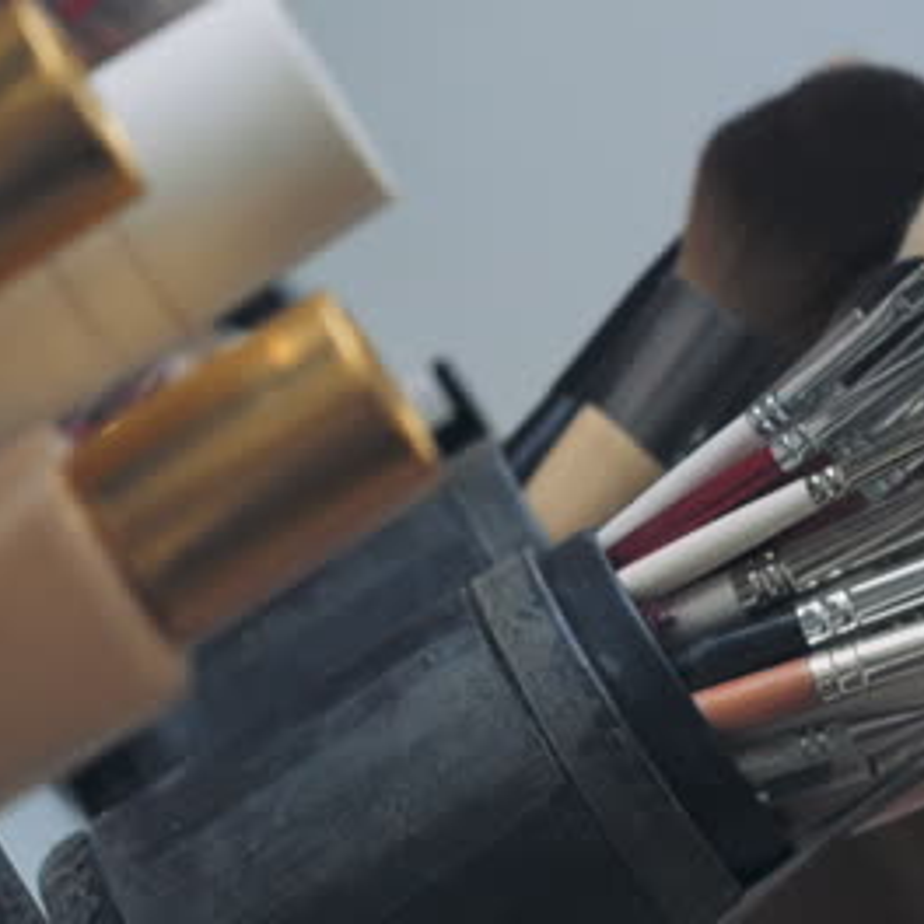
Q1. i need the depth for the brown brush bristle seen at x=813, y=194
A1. 46.7 cm

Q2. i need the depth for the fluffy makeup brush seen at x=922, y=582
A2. 40.5 cm

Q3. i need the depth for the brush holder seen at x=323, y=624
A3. 44.2 cm

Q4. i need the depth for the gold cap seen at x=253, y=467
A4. 31.0 cm

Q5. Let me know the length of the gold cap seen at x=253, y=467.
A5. 3.9 cm

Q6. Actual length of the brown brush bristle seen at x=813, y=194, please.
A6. 5.4 cm

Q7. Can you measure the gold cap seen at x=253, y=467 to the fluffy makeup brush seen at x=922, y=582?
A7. 13.5 cm

